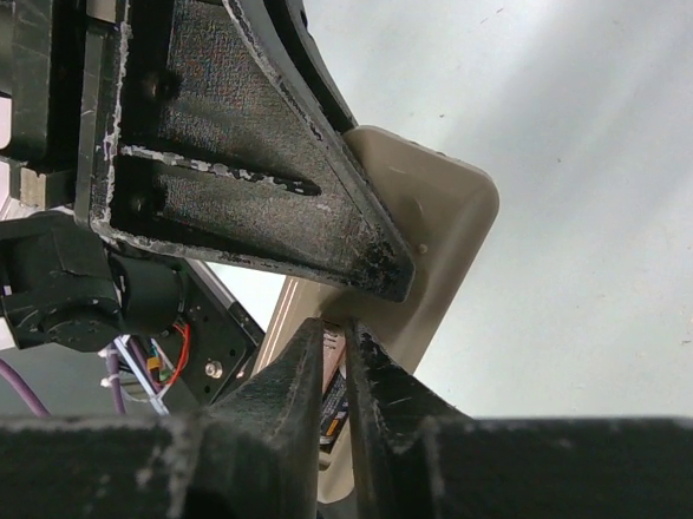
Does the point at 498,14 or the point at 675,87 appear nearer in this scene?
the point at 675,87

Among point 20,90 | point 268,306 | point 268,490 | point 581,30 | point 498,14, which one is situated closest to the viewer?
point 268,490

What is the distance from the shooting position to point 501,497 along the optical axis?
0.101 feet

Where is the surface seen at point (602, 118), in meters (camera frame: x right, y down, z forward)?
(0.144, -0.080, 0.289)

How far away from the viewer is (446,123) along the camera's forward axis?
1.102 ft

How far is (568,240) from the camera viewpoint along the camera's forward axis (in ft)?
0.955

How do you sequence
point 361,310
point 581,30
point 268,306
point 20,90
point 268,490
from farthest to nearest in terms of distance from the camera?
point 268,306 → point 581,30 → point 361,310 → point 20,90 → point 268,490

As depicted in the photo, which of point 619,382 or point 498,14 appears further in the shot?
point 498,14

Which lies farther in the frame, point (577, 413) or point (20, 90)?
point (577, 413)

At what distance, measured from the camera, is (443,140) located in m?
0.336

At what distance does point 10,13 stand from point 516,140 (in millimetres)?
266

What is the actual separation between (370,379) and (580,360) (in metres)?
0.227

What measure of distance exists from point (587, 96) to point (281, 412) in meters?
0.287

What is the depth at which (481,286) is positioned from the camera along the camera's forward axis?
0.314 metres

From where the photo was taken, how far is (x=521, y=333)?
29.8 centimetres

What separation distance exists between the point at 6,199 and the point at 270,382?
67.2 cm

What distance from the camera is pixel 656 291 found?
0.267m

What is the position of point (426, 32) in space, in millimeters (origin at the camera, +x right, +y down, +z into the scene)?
(55, -156, 351)

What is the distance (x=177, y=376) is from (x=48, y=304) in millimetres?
143

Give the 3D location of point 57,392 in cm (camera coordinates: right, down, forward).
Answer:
(-30.2, 13.9, 51.7)

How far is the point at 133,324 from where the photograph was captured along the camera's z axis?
0.381 m

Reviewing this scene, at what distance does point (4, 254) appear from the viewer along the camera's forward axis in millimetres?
316

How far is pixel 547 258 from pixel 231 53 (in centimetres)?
23.2
